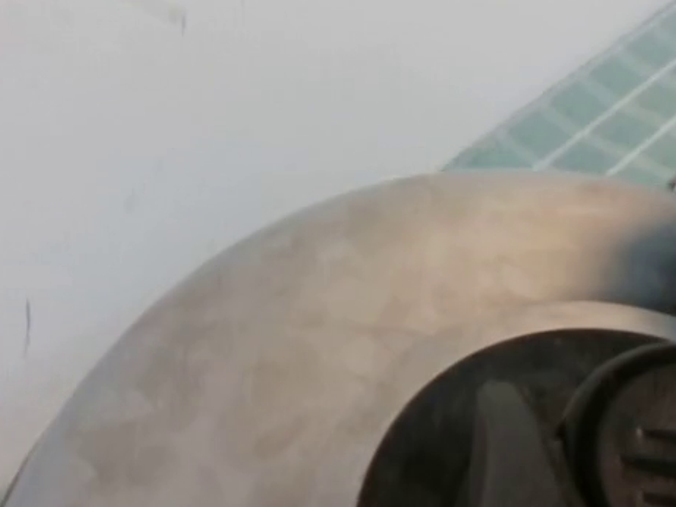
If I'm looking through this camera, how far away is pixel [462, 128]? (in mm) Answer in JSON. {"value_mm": 598}
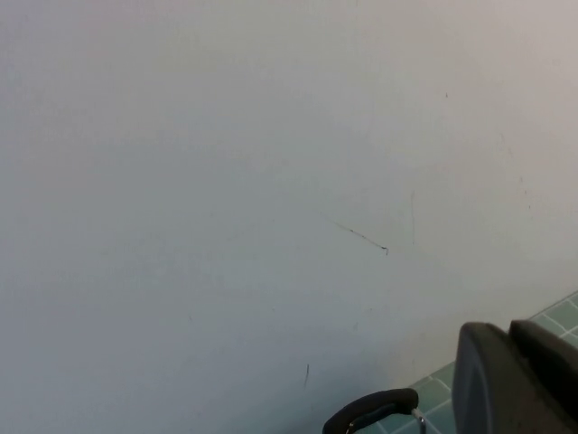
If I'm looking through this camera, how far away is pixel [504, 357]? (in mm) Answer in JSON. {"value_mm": 92}
